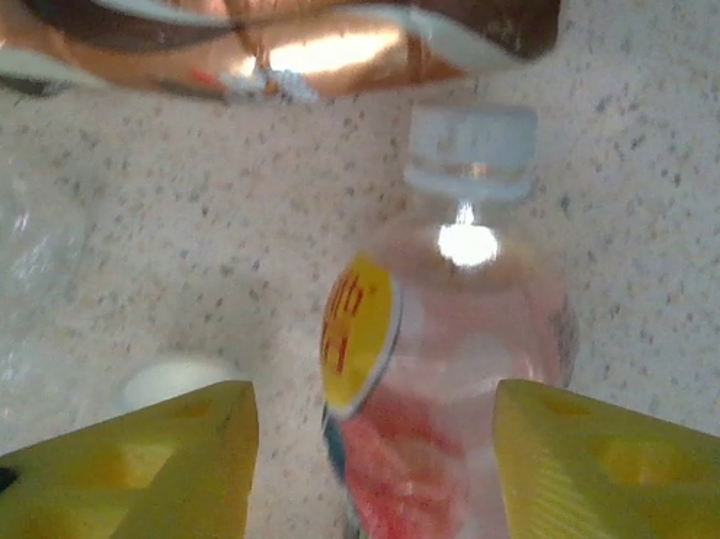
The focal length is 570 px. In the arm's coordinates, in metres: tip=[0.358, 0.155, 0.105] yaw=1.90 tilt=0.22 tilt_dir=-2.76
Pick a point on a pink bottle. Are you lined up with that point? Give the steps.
Pink bottle: pixel (444, 337)
Spot straight below the gripper: (374, 312)
Offset right in the picture ≈ 0.015 m
Offset up in the picture ≈ -0.003 m
Picture right, in the arm's axes = (cos(yaw), sin(yaw)) = (cos(1.90), sin(1.90)) = (-0.323, 0.946)
Picture up, in the arm's axes = (-sin(yaw), cos(yaw)) = (-0.946, -0.323)
Move = offset right × picture right + offset up × picture up = 0.015 × (-0.323, 0.946) + (-0.003) × (-0.946, -0.323) = (-0.002, 0.015) m
Target = tip + move = (0.358, 0.155) + (-0.002, 0.015) = (0.356, 0.170) m
Distance to move = √((-0.002)² + 0.015²) = 0.015 m
Lined up (within 0.02 m)? 0.015 < 0.02, so yes
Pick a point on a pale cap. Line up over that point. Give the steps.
Pale cap: pixel (473, 147)
Spot straight below the gripper: (374, 312)
Offset right in the picture ≈ 0.021 m
Offset up in the picture ≈ 0.037 m
Picture right, in the arm's axes = (cos(yaw), sin(yaw)) = (cos(1.90), sin(1.90)) = (-0.323, 0.946)
Picture up, in the arm's axes = (-sin(yaw), cos(yaw)) = (-0.946, -0.323)
Move = offset right × picture right + offset up × picture up = 0.021 × (-0.323, 0.946) + 0.037 × (-0.946, -0.323) = (-0.042, 0.008) m
Target = tip + move = (0.358, 0.155) + (-0.042, 0.008) = (0.316, 0.163) m
Distance to move = √((-0.042)² + 0.008²) = 0.043 m
Lined up to begin with (within 0.02 m)? 0.043 ≥ 0.02, so no
